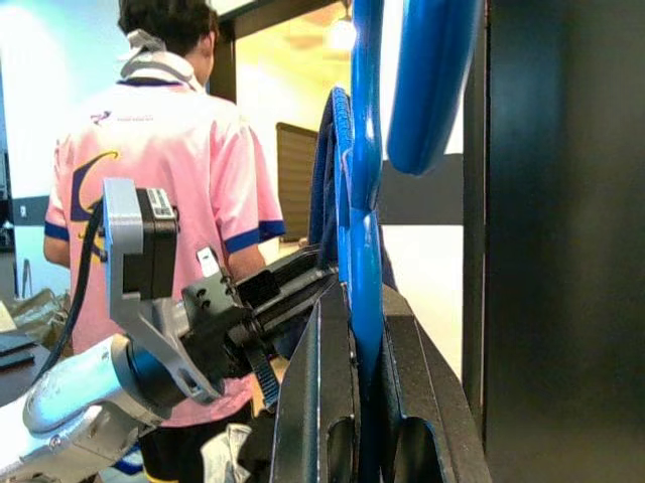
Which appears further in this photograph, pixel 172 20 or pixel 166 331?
pixel 172 20

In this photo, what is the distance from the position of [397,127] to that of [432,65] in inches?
0.43

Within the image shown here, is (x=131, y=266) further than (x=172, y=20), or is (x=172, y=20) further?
(x=172, y=20)

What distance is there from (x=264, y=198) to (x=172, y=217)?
71.6 centimetres

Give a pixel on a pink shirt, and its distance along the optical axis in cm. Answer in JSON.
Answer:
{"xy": [172, 162], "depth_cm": 85.5}

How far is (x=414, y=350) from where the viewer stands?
7.5cm

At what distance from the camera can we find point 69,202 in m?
0.911

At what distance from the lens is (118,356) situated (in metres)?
0.218

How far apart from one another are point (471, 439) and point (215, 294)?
17.1cm

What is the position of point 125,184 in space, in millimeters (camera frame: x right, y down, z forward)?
(-100, -25, 202)

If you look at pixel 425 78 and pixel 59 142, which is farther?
pixel 59 142

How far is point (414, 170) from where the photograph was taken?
0.231 ft

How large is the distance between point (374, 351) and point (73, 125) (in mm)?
1053

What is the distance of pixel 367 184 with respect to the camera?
0.077 metres

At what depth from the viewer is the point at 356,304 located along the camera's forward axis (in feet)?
0.257

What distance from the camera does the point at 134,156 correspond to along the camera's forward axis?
86.4 centimetres

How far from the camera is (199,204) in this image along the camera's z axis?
33.72 inches

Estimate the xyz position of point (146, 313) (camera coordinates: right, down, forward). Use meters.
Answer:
(-0.082, 0.036, 0.186)
